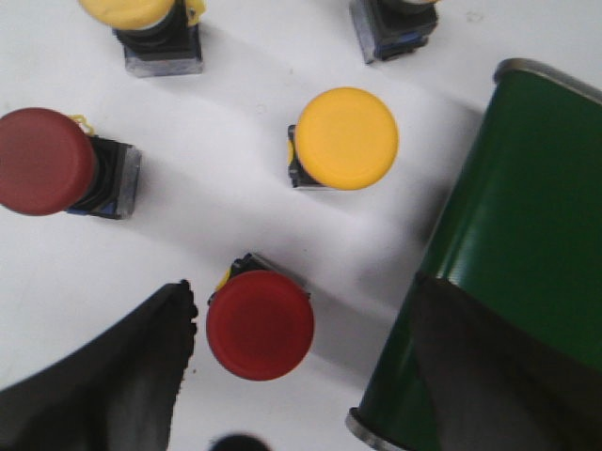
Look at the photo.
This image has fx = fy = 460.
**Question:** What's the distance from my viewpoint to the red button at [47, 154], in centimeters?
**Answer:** 16.0 cm.

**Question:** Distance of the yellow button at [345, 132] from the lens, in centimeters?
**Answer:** 16.8 cm.

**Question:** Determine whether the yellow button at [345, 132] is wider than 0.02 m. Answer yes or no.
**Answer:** Yes.

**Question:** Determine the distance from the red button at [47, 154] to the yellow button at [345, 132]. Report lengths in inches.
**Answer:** 4.1 in.

